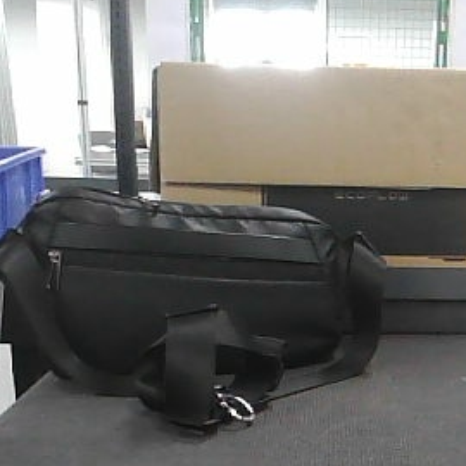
the cardboard box @ (x=447, y=163) vs the black bag nearer:
the black bag
breadth of the black bag:
0.33m
